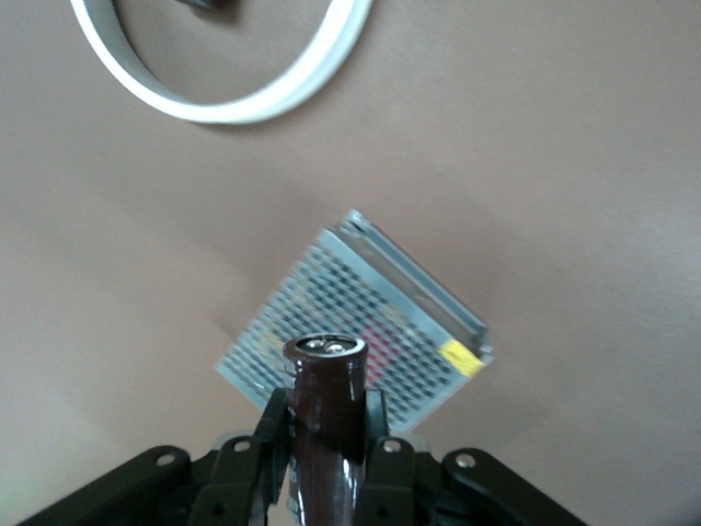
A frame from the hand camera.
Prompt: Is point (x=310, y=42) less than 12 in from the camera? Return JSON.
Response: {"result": true}

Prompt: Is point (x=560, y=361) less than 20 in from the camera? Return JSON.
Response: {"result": true}

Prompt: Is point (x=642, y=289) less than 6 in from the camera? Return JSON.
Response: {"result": false}

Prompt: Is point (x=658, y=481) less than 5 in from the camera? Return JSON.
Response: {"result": false}

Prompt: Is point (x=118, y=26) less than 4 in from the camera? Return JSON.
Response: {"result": false}

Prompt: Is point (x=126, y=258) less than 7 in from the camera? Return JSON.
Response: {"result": false}

